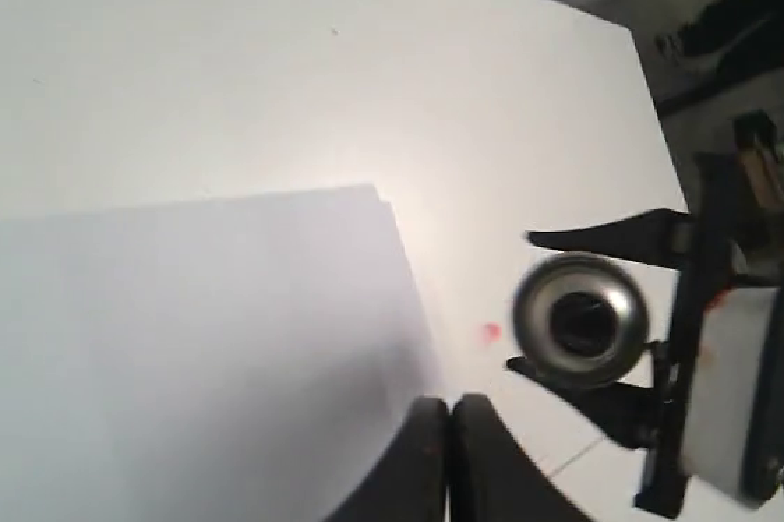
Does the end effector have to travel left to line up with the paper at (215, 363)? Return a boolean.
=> True
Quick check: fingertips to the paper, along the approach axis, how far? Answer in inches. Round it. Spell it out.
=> Seven inches
